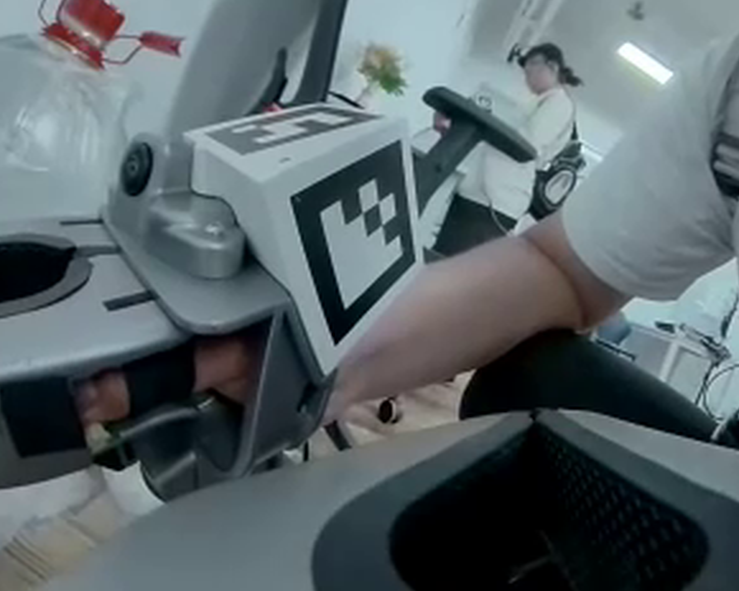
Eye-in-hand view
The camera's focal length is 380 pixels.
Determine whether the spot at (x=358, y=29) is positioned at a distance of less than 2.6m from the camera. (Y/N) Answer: Y
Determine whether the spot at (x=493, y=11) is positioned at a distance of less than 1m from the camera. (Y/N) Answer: N
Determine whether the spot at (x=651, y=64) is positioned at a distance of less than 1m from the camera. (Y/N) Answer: N
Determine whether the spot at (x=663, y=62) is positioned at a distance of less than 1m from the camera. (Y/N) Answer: N
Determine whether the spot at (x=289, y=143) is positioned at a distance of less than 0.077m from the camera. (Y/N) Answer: N
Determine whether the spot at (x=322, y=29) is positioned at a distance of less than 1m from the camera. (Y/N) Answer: Y
